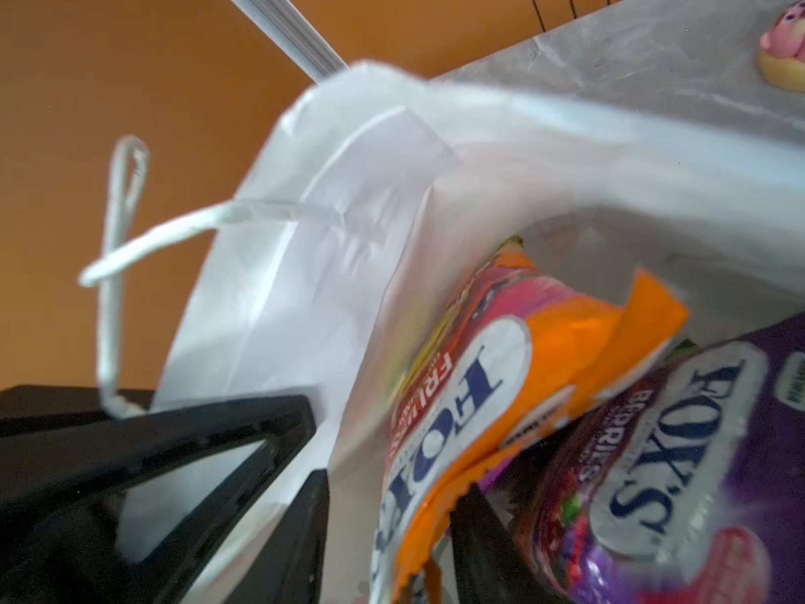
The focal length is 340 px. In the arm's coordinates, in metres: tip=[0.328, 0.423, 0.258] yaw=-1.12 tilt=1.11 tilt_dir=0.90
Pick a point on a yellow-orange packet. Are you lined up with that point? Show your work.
Yellow-orange packet: pixel (531, 351)
Where the gripper would land if it went straight down: (391, 486)
Offset right in the image: about 0.048 m
Offset up in the image: about 0.026 m
Image right, in the arm's axes = (cos(yaw), sin(yaw)) = (cos(-1.12), sin(-1.12)) = (0.436, -0.900)
Image up, in the arm's axes = (-sin(yaw), cos(yaw)) = (0.900, 0.436)
Move = offset right * image right + offset up * image up = 0.048 * (0.436, -0.900) + 0.026 * (0.900, 0.436) = (0.044, -0.032) m
Target = tip + move = (0.328, 0.423) + (0.044, -0.032) = (0.372, 0.391) m
Length of the move = sqrt(0.044^2 + (-0.032)^2) = 0.054 m
Lined up (within 0.02 m)? 0.054 >= 0.02, so no
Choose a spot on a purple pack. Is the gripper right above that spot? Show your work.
Purple pack: pixel (706, 443)
Where the gripper would land if it went straight down: (391, 486)
Offset right in the image: about 0.071 m
Offset up in the image: about 0.009 m
Image right, in the arm's axes = (cos(yaw), sin(yaw)) = (cos(-1.12), sin(-1.12)) = (0.436, -0.900)
Image up, in the arm's axes = (-sin(yaw), cos(yaw)) = (0.900, 0.436)
Move = offset right * image right + offset up * image up = 0.071 * (0.436, -0.900) + 0.009 * (0.900, 0.436) = (0.039, -0.060) m
Target = tip + move = (0.328, 0.423) + (0.039, -0.060) = (0.367, 0.363) m
Length of the move = sqrt(0.039^2 + (-0.060)^2) = 0.072 m
Lined up (within 0.02 m)? 0.072 >= 0.02, so no
